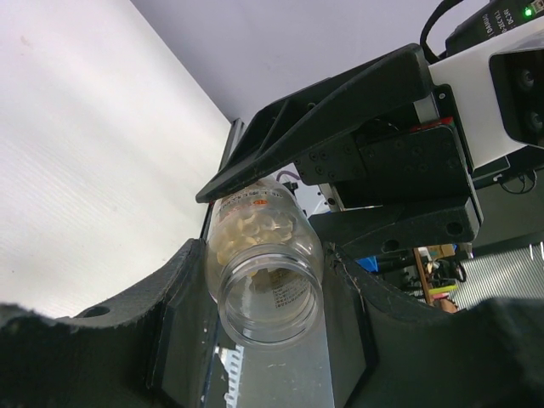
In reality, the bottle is 46 millimetres wide.
